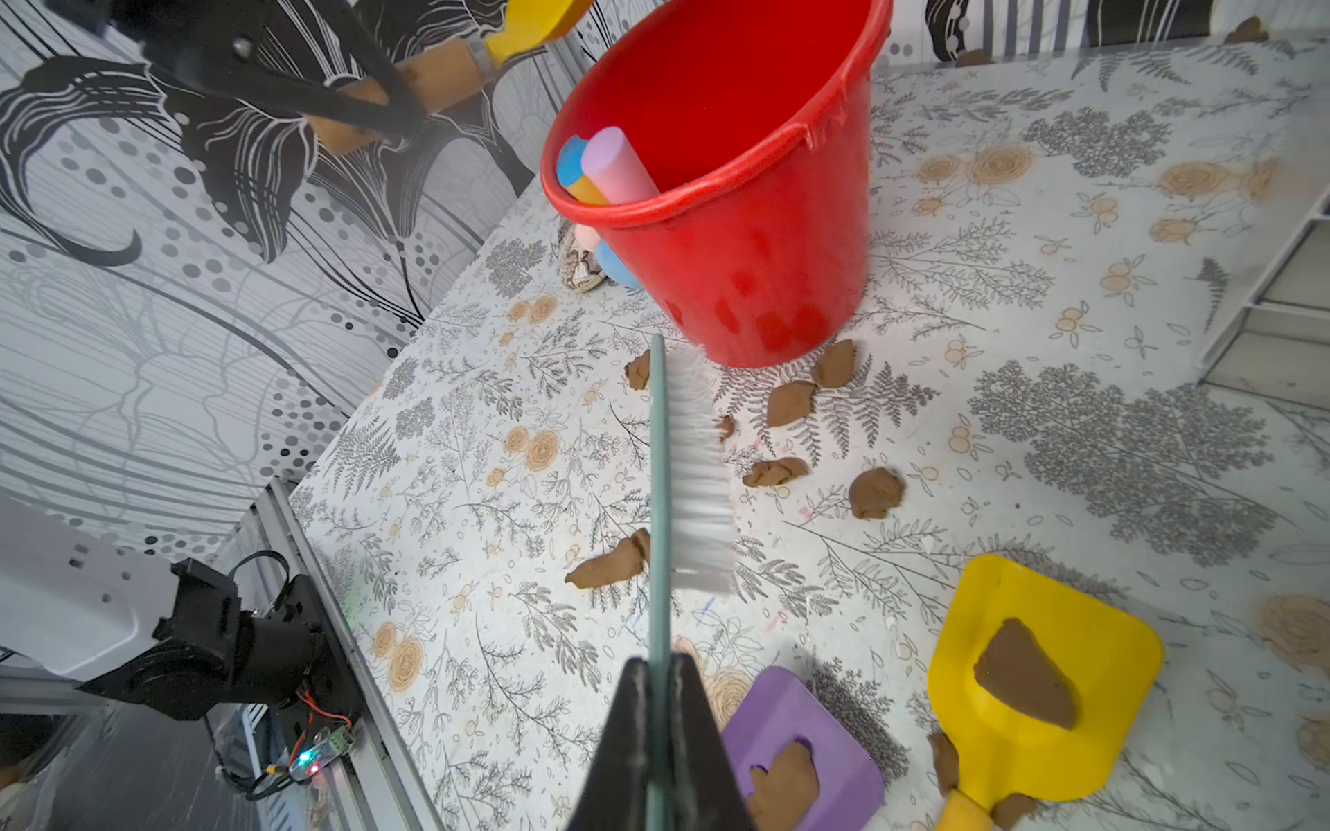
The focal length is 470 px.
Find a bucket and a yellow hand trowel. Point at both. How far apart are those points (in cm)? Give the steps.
Bucket: pixel (731, 84), depth ≈ 35.2 cm
Yellow hand trowel: pixel (1041, 760), depth ≈ 20.5 cm
Difference across the image ≈ 39.2 cm
Depth difference = 35.2 - 20.5 = 14.7 cm
Distance = √(difference across the image² + depth difference²) = √(39.2² + 14.7²) = 41.9 cm
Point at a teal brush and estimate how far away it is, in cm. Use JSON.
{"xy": [690, 477], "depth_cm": 11.5}
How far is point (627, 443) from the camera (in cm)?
40.0
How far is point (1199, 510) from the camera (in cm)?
22.4
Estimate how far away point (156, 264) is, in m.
0.51
